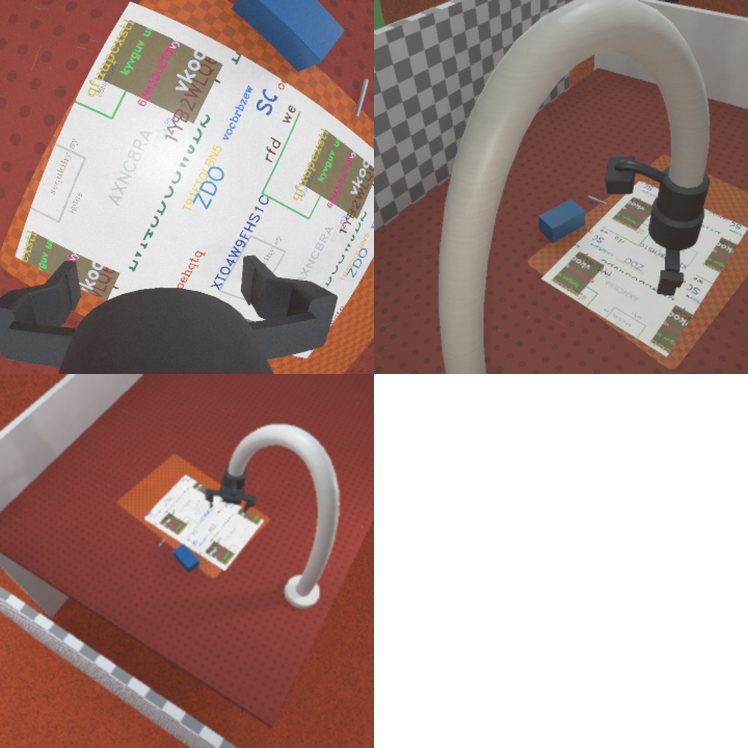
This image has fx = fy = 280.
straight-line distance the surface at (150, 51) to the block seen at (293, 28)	98 mm.
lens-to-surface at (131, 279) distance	201 mm.
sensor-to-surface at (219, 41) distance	183 mm.
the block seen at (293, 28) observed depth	155 mm.
